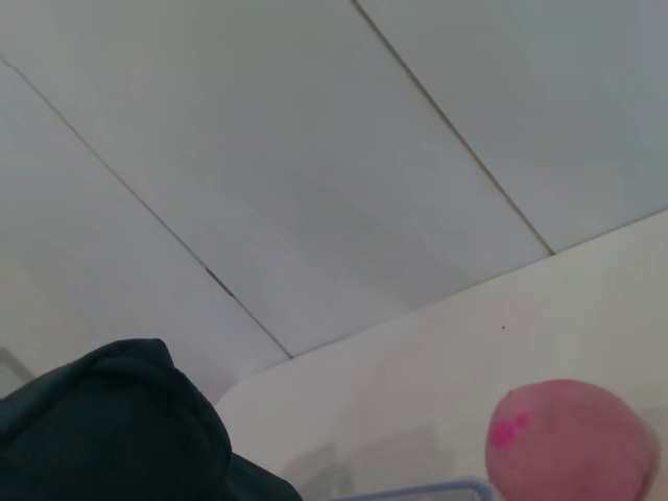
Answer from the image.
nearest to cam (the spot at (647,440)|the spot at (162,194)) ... the spot at (647,440)
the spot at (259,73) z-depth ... 20 inches
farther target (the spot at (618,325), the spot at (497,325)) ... the spot at (497,325)
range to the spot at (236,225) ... 25 inches
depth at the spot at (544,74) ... 16 inches
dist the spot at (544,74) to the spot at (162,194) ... 16 inches
